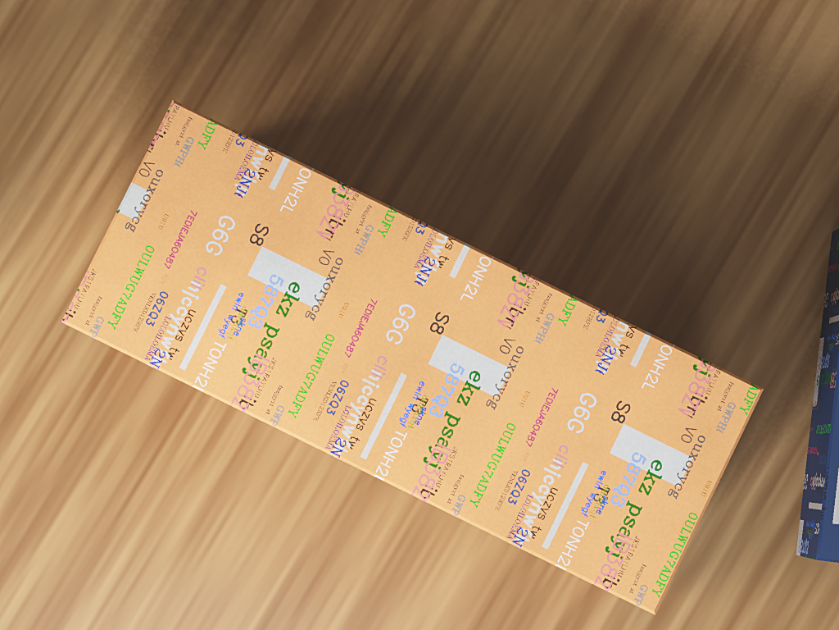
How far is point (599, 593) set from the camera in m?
0.67

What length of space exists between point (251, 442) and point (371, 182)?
0.291 ft

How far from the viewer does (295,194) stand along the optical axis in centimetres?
57.8

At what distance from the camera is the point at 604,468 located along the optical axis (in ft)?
1.88

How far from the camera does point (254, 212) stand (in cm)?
57.8

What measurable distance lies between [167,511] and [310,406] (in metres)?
0.11

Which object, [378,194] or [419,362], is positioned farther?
[378,194]

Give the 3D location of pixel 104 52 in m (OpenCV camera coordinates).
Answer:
(-0.098, -0.082, 0.679)

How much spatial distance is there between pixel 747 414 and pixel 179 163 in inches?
6.48

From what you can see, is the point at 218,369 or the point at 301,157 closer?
the point at 218,369

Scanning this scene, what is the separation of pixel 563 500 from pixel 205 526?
0.468 feet

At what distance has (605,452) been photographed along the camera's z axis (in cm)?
57.4

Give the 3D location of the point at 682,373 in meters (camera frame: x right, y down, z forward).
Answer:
(0.070, 0.016, 0.575)

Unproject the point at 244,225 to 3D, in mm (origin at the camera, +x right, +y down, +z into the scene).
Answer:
(-47, -24, 578)

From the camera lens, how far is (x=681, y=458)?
22.59 inches

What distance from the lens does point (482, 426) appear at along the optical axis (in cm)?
57.4

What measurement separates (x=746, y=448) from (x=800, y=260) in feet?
0.20

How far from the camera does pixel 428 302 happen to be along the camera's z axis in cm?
57.6

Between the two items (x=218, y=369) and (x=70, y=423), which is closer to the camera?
(x=218, y=369)

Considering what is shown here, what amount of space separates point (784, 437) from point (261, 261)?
7.43 inches

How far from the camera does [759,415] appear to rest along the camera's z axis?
0.67m
